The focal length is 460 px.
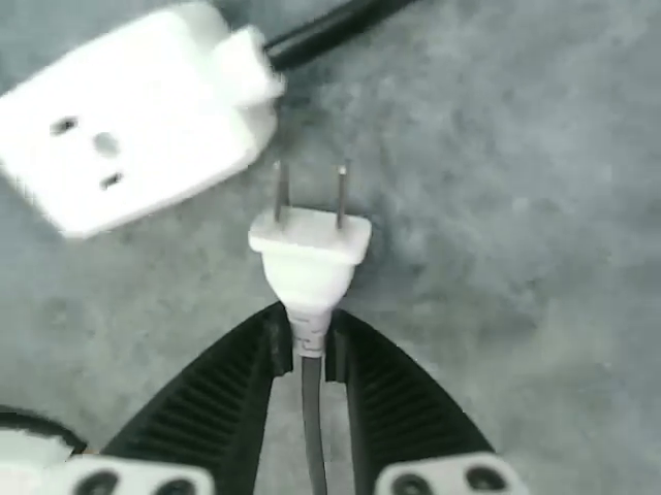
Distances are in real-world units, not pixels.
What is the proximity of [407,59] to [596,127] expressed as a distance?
38 mm

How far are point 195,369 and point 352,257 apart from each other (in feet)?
0.137

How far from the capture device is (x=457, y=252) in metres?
0.109

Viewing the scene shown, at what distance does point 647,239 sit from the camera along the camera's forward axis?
10.0 cm

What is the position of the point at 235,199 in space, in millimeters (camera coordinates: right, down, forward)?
(-25, -12, 111)

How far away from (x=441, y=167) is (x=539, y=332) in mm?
53

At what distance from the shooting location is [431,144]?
0.095 meters

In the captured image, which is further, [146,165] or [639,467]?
[639,467]

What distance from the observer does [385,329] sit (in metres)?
0.128

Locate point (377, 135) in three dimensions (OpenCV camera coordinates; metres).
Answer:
(0.008, -0.023, 0.096)

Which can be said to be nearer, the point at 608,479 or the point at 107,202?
the point at 107,202

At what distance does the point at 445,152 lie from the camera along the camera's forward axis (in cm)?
9.6

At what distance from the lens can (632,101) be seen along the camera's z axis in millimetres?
85

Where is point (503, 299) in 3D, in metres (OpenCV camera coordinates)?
(0.040, 0.013, 0.115)

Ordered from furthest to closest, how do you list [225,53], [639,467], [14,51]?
[639,467] → [14,51] → [225,53]

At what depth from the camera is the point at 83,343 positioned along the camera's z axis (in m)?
0.154

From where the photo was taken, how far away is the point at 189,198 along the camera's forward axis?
0.371 ft

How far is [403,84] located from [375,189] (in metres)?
0.024

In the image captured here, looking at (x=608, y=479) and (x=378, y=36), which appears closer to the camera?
(x=378, y=36)

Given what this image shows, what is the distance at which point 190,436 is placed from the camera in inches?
3.31

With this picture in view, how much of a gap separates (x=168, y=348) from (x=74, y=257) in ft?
0.128

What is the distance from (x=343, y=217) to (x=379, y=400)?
0.039 m

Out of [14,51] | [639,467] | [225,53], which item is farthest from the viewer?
[639,467]
